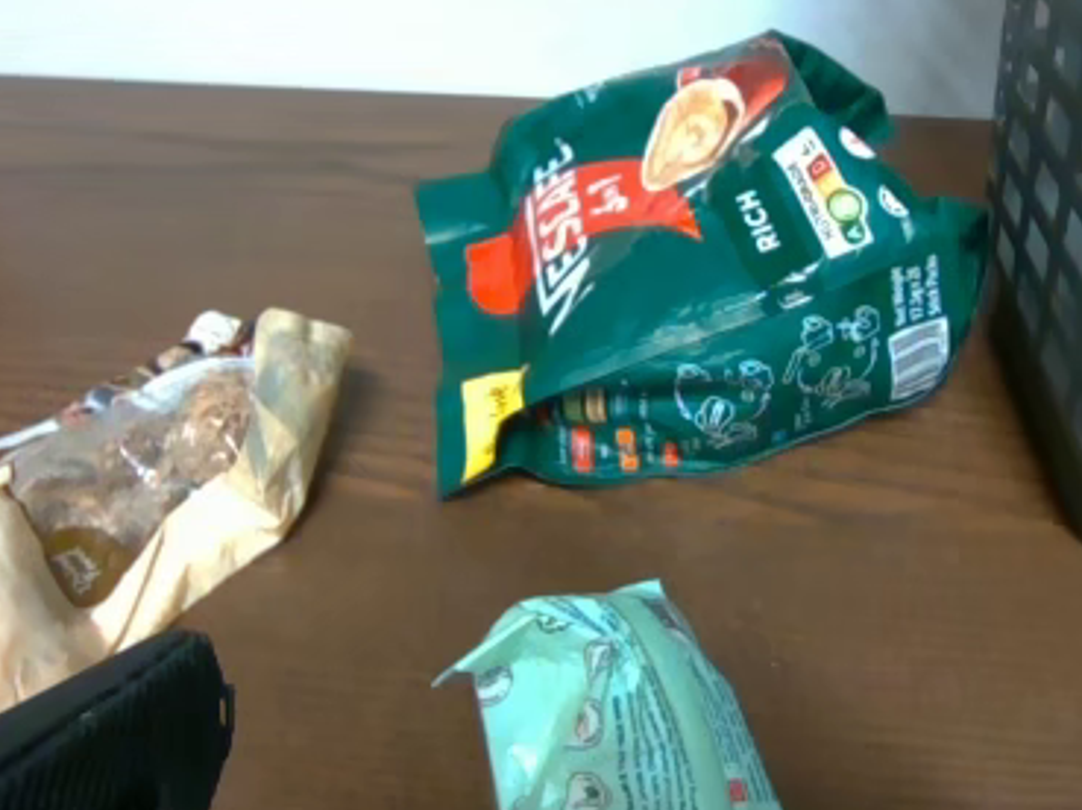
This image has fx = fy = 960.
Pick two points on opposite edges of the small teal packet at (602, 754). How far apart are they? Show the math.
True size ≈ 6.0 cm
Edges: (497, 787), (741, 713)
Apparent size = √((741 − 497)² + (787 − 713)²) = 255 px
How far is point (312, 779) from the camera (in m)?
0.249
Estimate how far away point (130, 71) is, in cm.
62.3
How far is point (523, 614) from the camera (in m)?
0.248
